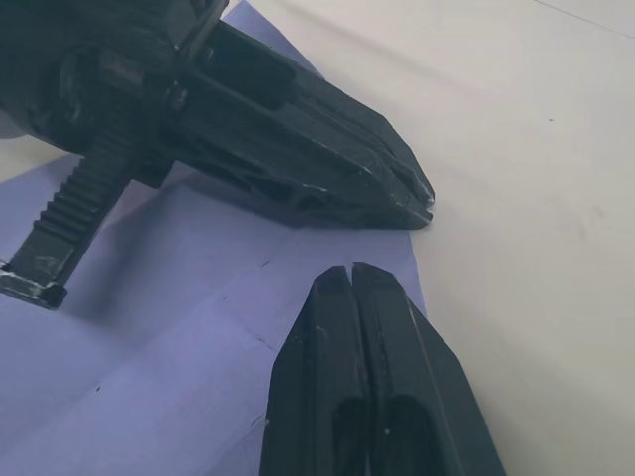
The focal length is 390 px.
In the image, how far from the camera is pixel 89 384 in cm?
8.7

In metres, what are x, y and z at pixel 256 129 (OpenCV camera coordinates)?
(-0.013, -0.023, 0.083)

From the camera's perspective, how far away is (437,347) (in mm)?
66

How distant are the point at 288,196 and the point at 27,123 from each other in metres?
0.058

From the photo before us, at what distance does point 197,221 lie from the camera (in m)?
0.109

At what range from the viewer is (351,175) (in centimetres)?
8.8

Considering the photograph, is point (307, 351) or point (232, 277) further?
point (232, 277)

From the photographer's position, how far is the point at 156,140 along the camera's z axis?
0.087m

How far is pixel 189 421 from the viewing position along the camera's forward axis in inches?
3.23

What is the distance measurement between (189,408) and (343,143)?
68 millimetres

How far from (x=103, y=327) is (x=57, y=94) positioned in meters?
0.053

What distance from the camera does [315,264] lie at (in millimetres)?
102

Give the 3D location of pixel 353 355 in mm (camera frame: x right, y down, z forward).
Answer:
(6, 19, 63)

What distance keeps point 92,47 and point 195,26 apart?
0.019m

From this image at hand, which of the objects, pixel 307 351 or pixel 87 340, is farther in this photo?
pixel 87 340

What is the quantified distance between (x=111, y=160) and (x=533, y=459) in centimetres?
11.0

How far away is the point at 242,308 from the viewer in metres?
0.096

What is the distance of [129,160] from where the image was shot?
9.0 cm

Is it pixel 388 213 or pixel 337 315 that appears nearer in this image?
pixel 337 315

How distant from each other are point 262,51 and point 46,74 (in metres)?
0.044

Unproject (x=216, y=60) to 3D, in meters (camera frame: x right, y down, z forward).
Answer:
(-0.022, -0.038, 0.083)
